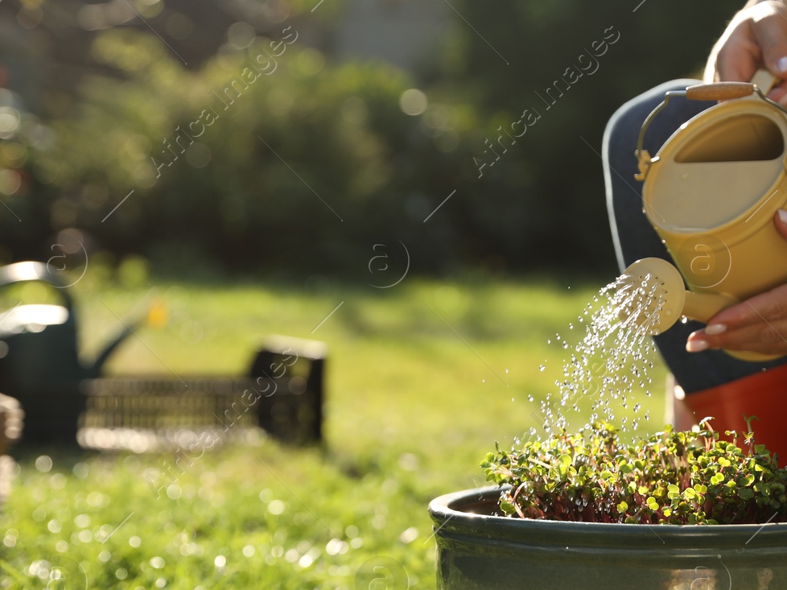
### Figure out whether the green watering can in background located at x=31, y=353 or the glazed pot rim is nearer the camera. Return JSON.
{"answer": "glazed pot rim"}

